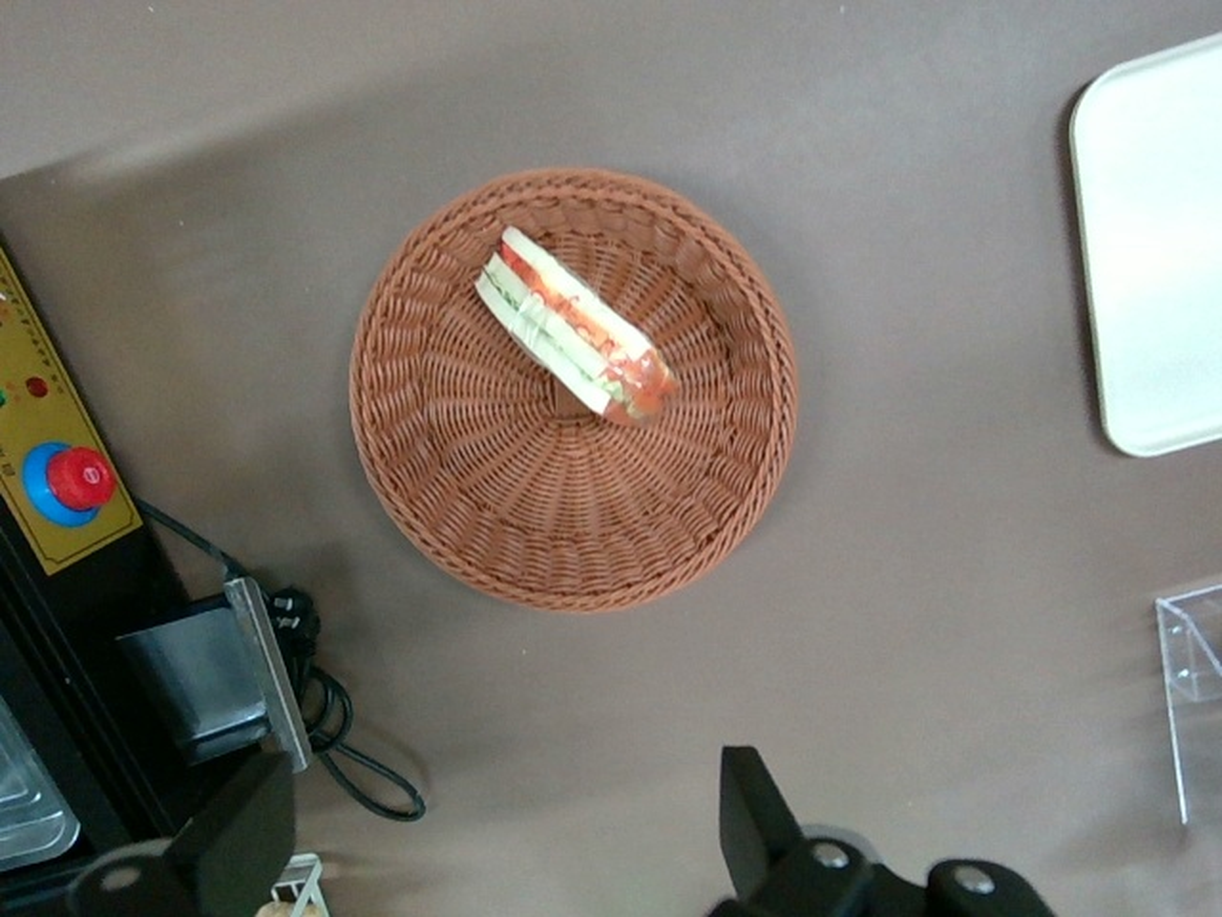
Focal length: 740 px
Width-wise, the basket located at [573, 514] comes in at 29.5 centimeters.
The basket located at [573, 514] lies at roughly 55.3 centimeters from the camera.
